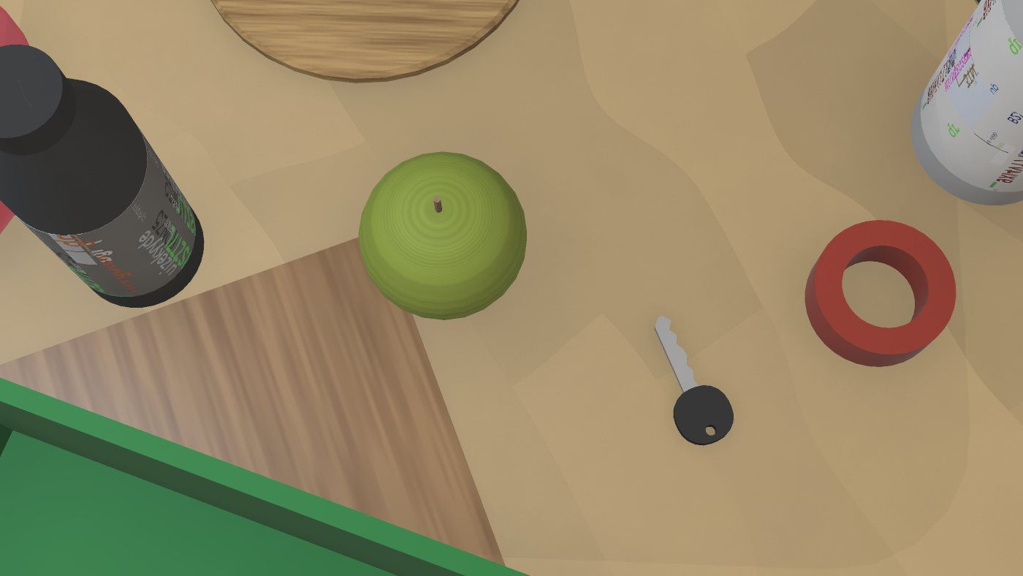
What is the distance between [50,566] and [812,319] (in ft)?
0.971

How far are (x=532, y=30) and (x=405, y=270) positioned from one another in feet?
0.448

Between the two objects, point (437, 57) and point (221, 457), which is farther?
point (437, 57)

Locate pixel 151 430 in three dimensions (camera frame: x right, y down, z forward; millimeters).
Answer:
(-135, 54, 519)

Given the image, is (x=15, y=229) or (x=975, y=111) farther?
(x=15, y=229)

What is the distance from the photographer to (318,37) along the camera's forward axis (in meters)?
0.558

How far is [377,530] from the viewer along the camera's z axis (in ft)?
1.272

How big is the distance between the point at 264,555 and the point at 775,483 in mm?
189

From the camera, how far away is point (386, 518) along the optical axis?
50.8 cm

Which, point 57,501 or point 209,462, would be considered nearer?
point 209,462

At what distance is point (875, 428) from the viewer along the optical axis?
0.517 meters

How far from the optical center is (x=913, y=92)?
1.828 ft

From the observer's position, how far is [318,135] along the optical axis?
21.81 inches

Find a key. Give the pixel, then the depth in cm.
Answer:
[694, 397], 51.7 cm

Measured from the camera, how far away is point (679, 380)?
520 mm

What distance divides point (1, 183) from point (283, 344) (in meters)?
0.131

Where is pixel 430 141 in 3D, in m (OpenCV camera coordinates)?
(-0.032, -0.059, 0.553)

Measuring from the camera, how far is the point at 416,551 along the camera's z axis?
386 millimetres
